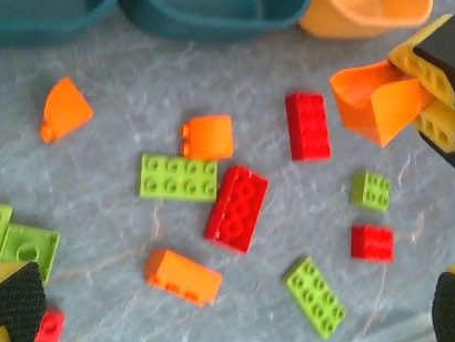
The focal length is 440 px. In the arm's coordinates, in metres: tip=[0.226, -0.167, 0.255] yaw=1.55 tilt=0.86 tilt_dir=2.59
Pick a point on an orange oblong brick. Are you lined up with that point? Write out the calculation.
Orange oblong brick: at (170, 271)
Going straight down, the gripper lands at: (63, 255)
Offset right in the image ~ 0.066 m
Offset up in the image ~ -0.012 m
Image right, in the arm's axes = (cos(yaw), sin(yaw)) = (cos(1.55), sin(1.55)) = (0.021, 1.000)
Image up, in the arm's axes = (-sin(yaw), cos(yaw)) = (-1.000, 0.021)
Move = offset right * image right + offset up * image up = 0.066 * (0.021, 1.000) + (-0.012) * (-1.000, 0.021) = (0.013, 0.066) m
New position = tip + move = (0.226, -0.167) + (0.013, 0.066) = (0.239, -0.101) m
Length of the move = sqrt(0.013**2 + 0.066**2) = 0.067 m
Lined up (within 0.02 m)? 0.067 >= 0.02, so no
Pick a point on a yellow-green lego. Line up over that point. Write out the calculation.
Yellow-green lego: at (309, 288)
Going straight down, the gripper lands at: (63, 255)
Offset right in the image ~ 0.202 m
Offset up in the image ~ -0.032 m
Image right, in the arm's axes = (cos(yaw), sin(yaw)) = (cos(1.55), sin(1.55)) = (0.021, 1.000)
Image up, in the arm's axes = (-sin(yaw), cos(yaw)) = (-1.000, 0.021)
Move = offset right * image right + offset up * image up = 0.202 * (0.021, 1.000) + (-0.032) * (-1.000, 0.021) = (0.036, 0.201) m
New position = tip + move = (0.226, -0.167) + (0.036, 0.201) = (0.262, 0.034) m
Length of the move = sqrt(0.036**2 + 0.201**2) = 0.204 m
Lined up before the move (within 0.02 m)? 0.204 >= 0.02, so no
